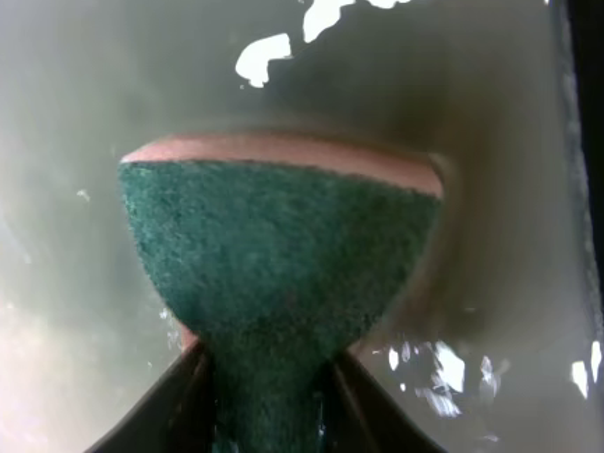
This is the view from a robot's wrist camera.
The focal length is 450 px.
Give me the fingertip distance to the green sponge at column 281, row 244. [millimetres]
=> About 37 millimetres.
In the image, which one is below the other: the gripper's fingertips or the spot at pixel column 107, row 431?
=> The spot at pixel column 107, row 431.
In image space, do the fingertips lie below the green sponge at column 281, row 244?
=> Yes.
